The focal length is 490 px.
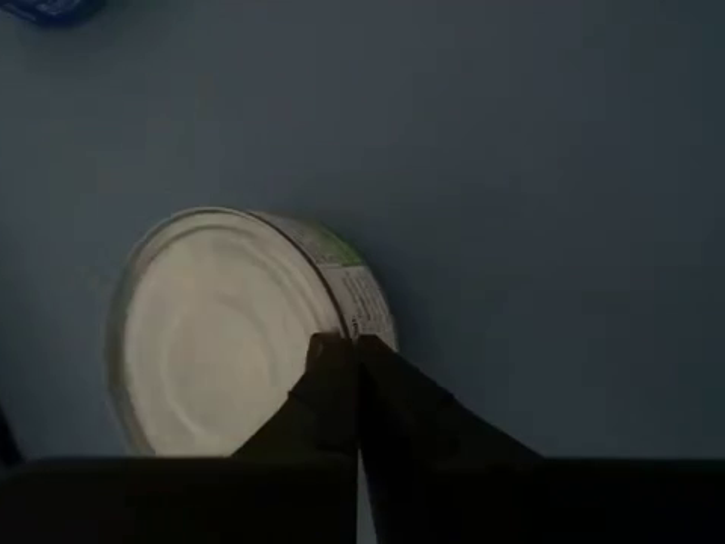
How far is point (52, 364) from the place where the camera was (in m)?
0.189

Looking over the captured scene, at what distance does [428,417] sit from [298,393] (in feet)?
0.066

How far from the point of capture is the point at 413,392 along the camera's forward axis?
7.9 centimetres

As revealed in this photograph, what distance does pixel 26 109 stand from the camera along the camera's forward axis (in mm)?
190

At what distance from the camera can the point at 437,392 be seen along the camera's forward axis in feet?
0.260

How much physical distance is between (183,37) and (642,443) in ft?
0.632

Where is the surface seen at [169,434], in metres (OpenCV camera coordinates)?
(-0.052, 0.044, 0.128)

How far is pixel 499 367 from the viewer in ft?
0.474

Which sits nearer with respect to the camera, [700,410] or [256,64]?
[700,410]

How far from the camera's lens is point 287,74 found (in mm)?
160

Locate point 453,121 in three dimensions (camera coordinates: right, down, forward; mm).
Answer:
(26, -44, 147)

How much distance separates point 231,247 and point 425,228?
60 millimetres

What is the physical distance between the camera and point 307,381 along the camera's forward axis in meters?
0.080

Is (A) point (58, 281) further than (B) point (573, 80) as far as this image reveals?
Yes

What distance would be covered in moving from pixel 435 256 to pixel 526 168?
0.115 ft

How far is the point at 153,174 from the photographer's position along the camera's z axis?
17.5cm
